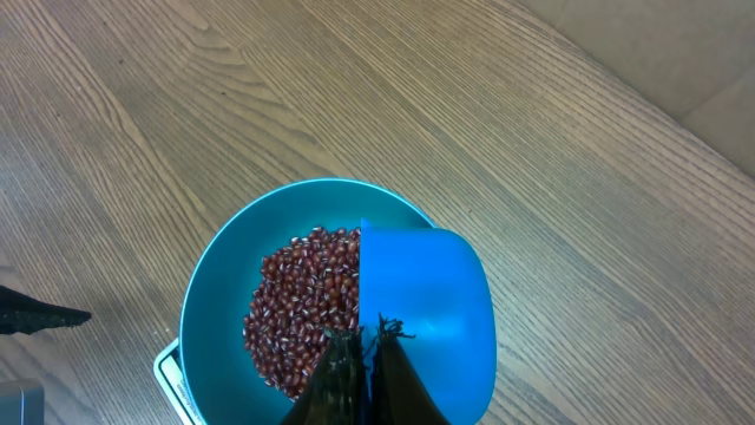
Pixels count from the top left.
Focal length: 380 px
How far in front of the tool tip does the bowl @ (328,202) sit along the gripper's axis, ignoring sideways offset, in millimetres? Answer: 164 millimetres
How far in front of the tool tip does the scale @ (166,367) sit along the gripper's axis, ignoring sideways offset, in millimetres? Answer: 146 millimetres
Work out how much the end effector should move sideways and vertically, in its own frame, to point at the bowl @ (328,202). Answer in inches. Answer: 1.2 inches to the left, then 1.2 inches down
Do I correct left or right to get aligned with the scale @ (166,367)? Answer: left
